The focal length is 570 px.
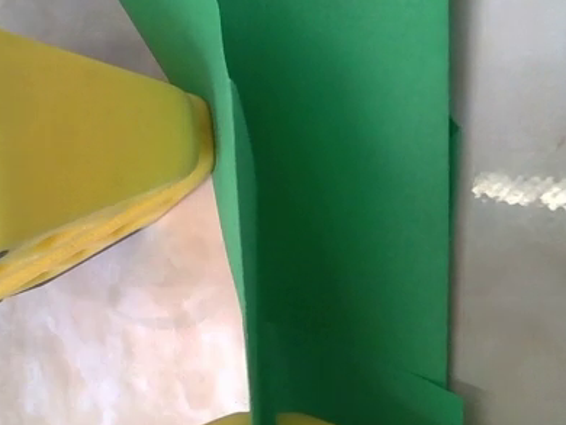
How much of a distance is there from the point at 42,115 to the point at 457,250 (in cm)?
6.2

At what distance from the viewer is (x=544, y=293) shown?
0.243 feet

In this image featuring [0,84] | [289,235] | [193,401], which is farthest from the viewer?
[193,401]

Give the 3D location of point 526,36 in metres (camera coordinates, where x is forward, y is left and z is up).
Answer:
(0.075, -0.032, 0.023)

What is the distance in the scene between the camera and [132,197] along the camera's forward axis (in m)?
0.087

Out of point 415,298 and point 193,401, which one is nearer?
point 415,298

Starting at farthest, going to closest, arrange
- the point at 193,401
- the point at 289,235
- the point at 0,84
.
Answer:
1. the point at 193,401
2. the point at 289,235
3. the point at 0,84

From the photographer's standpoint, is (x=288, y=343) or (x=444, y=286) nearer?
(x=444, y=286)

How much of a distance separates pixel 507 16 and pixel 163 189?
0.057 m

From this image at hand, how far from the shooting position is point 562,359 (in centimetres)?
7.3

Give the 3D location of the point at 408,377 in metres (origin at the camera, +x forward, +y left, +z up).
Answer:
(0.087, -0.019, -0.025)

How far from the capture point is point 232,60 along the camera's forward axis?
112 millimetres

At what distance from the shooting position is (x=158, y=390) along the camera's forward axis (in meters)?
0.137

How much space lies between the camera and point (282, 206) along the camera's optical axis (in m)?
0.104

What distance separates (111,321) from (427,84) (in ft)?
0.352

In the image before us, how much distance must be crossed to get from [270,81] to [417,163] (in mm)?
34

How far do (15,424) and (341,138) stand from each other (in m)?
0.179

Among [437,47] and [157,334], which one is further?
[157,334]

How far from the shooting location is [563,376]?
0.073 m

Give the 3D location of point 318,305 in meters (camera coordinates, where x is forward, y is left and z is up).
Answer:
(0.099, -0.006, -0.016)

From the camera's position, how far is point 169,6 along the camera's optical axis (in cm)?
12.0

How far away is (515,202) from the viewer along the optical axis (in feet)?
0.251

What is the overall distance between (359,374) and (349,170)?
34mm
